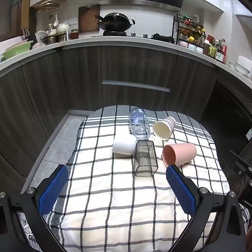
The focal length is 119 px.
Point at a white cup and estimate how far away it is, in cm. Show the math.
Pixel: (124, 144)
Endpoints: (113, 141), (135, 146)
Span in the image = sqrt((135 - 113)**2 + (146 - 141)**2) = 23 px
True span ~ 6.5 cm
Distance = focal length * true span / span in the image = 119 * 6.5 / 23 = 33.6 cm
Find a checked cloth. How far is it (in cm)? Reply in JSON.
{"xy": [118, 203], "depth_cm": 26.3}
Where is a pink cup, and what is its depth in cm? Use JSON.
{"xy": [179, 154], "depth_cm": 30.0}
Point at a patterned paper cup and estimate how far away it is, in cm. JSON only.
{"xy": [164, 127], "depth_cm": 39.7}
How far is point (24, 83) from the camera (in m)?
0.531
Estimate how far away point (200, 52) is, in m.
0.778
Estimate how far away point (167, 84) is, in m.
0.879
